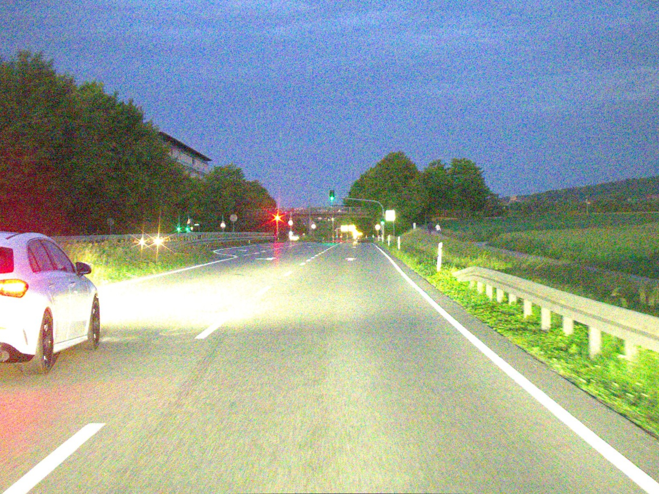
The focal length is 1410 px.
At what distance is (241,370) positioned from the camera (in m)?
14.6

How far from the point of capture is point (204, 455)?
30.4ft

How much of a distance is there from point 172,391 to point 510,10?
5.29 m

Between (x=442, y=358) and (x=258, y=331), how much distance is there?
4288 mm

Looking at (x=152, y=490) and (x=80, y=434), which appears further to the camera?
(x=80, y=434)

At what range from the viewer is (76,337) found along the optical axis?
1497cm

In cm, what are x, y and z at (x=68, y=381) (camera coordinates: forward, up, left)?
(1343, -127, 248)

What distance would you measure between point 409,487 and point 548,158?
7.10 meters

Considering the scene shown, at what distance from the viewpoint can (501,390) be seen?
1302 centimetres

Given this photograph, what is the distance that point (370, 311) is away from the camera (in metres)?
24.9

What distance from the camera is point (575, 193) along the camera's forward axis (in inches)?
577

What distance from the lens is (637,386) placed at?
13774mm

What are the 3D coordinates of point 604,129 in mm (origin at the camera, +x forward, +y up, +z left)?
(14548, 1210, -2843)

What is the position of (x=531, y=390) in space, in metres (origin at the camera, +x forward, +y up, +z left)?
(13.02, -1.32, -1.86)

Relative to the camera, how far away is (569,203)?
1473cm

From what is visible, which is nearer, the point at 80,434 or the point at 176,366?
the point at 80,434

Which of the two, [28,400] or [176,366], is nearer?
[28,400]

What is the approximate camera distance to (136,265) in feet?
140

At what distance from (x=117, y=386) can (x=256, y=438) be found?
11.4ft

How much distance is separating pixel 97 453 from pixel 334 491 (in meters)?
2.01

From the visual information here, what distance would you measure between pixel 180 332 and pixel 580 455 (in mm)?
10742

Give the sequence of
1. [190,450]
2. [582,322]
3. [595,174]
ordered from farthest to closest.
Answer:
[582,322] → [595,174] → [190,450]

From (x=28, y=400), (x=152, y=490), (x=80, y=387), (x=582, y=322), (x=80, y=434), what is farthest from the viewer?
(x=582, y=322)
